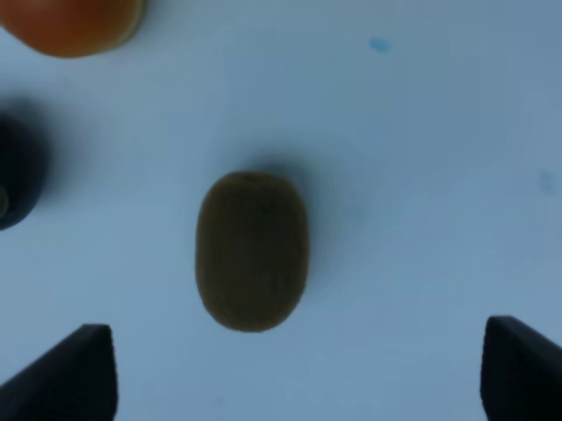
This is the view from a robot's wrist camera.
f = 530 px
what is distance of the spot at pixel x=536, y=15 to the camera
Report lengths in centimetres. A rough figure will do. The range from the camera to the spot at pixel x=536, y=15 is 25 cm.
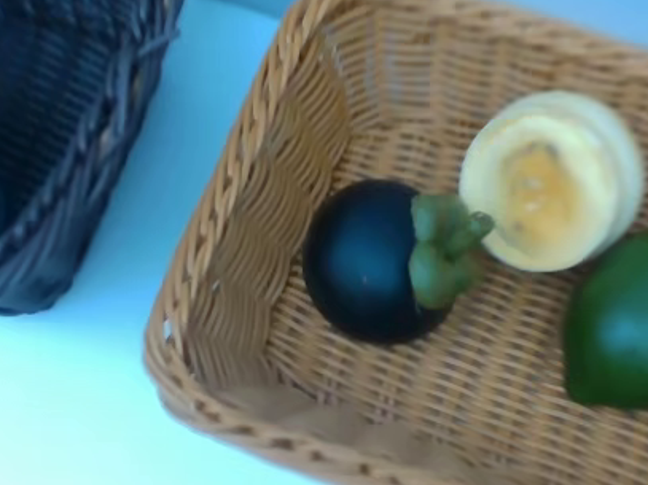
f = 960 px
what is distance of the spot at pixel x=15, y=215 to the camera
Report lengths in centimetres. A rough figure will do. The range from the camera to the spot at pixel x=15, y=215 is 43 cm.
